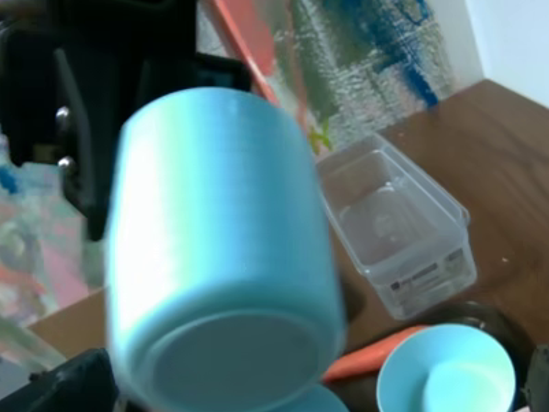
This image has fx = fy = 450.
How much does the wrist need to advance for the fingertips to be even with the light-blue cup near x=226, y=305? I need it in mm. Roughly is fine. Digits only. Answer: 9
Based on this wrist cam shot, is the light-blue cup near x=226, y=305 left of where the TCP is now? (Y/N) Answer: Y
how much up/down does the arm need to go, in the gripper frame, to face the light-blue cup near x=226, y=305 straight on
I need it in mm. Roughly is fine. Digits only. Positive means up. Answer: +14
